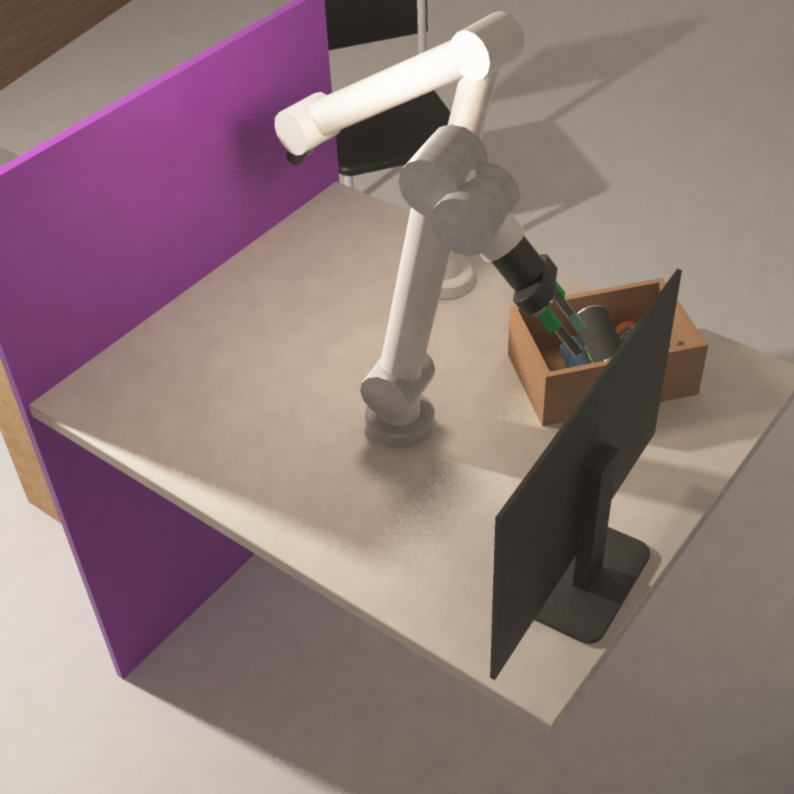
I'd like the distance from the camera to the monitor at (580, 501).

1.65 m

Along the viewing direction, how far away is the can at (598, 334)?

2.03 m

Is it the case that pixel (507, 399) is closer to the camera than pixel (596, 388)? Return a boolean.

false

